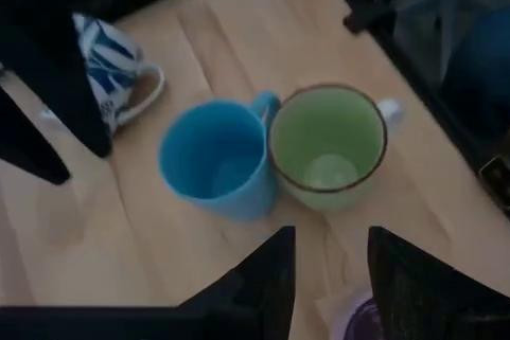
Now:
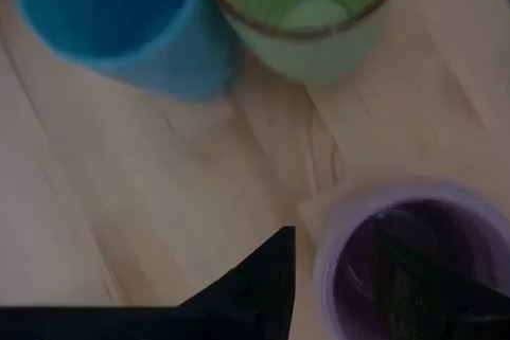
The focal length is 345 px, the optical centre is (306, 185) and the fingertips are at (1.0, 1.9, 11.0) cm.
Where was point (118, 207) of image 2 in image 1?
[174, 287]
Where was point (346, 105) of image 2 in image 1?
[352, 226]
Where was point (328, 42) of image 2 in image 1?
[342, 193]
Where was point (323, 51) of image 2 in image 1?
[339, 197]
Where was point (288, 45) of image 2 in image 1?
[317, 194]
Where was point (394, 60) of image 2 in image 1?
[387, 195]
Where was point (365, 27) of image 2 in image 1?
[365, 182]
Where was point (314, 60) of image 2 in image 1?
[331, 200]
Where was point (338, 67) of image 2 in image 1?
[347, 202]
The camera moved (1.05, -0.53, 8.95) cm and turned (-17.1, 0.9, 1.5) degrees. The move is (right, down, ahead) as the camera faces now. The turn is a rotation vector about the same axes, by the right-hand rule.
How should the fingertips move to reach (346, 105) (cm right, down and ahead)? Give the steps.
Match in image 1: (352, 226)
Lens distortion: small
With the camera's turn undone = (352, 226) rotated by (17.1, -0.9, -1.5) degrees = (347, 121)
Parallax in y = 121 − 105 = 16 px
Pixels from centre = 121 − 185 = -64 px
Depth = (focal length × move down − pixels from centre × move ahead) ÷ parallax = (345 × (-0.53) − (-64) × 8.95) ÷ 16 = (-182.85 − (-572.8)) ÷ 16 = 389.95 ÷ 16 = 24.4 cm
Right of the camera = (x − centre x) × depth ÷ focal length = (346 − 306) × 24.4 ÷ 345 = 2.8 cm
Down from the camera = (y − centre y) × depth ÷ focal length = (105 − 185) × 24.4 ÷ 345 = -5.7 cm
From the fingertips = (right, down, depth) − fingertips = (2.8, -5.7, 24.4) − (1.0, 1.9, 11.0) = (1.8, -7.6, 13.4) cm
Is that point where the fingertips would close? no
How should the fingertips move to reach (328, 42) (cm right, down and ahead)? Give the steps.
Match in image 1: (342, 193)
Lens distortion: small
With the camera's turn undone = (342, 193) rotated by (17.1, -0.9, -1.5) degrees = (337, 87)
Parallax in y = 87 − 42 = 45 px
Pixels from centre = 87 − 185 = -98 px
Depth = (focal length × move down − pixels from centre × move ahead) ÷ parallax = (345 × (-0.53) − (-98) × 8.95) ÷ 45 = (-182.85 − (-877.1)) ÷ 45 = 694.25 ÷ 45 = 15.4 cm
Right of the camera = (x − centre x) × depth ÷ focal length = (328 − 306) × 15.4 ÷ 345 = 1.0 cm
Down from the camera = (y − centre y) × depth ÷ focal length = (42 − 185) × 15.4 ÷ 345 = -6.4 cm
From the fingertips = (right, down, depth) − fingertips = (1.0, -6.4, 15.4) − (1.0, 1.9, 11.0) = (0.0, -8.3, 4.4) cm
Is that point where the fingertips would close? no
